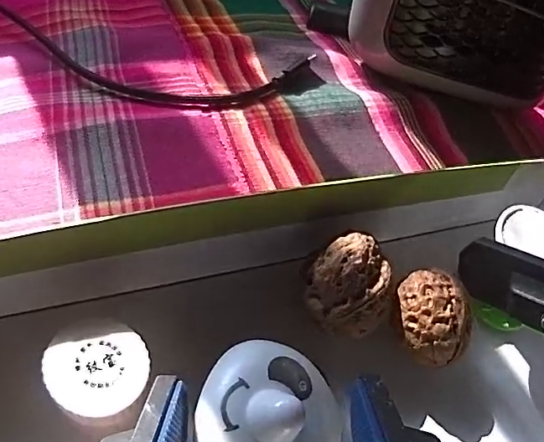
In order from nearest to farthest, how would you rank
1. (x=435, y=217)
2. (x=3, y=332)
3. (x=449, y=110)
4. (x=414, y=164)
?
1. (x=3, y=332)
2. (x=435, y=217)
3. (x=414, y=164)
4. (x=449, y=110)

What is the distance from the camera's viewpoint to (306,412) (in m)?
0.12

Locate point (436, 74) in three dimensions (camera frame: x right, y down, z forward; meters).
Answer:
(0.078, -0.071, 0.233)

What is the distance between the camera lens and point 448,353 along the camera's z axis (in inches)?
5.48

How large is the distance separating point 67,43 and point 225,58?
77 millimetres

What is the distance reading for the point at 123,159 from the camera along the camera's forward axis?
18.3cm

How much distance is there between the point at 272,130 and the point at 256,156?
0.058 ft

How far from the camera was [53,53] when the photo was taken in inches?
8.47

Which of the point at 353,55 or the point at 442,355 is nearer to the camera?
the point at 442,355

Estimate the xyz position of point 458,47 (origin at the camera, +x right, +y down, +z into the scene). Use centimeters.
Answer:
(8.6, -8.2, 22.1)

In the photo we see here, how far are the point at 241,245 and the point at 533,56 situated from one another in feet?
0.58

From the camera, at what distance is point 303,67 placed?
0.24m

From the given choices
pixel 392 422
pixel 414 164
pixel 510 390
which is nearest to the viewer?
pixel 392 422

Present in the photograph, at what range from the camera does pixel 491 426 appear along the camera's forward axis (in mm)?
144

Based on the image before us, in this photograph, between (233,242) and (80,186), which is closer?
(233,242)

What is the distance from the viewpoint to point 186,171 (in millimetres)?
185

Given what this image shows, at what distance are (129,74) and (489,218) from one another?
165 mm

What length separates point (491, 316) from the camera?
164mm

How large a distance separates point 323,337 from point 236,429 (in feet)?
0.17

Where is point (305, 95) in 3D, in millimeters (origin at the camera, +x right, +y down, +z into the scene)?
(15, -56, 226)

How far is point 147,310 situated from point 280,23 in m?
0.19

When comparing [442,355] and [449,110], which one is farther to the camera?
[449,110]

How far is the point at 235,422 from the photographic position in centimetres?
11.1
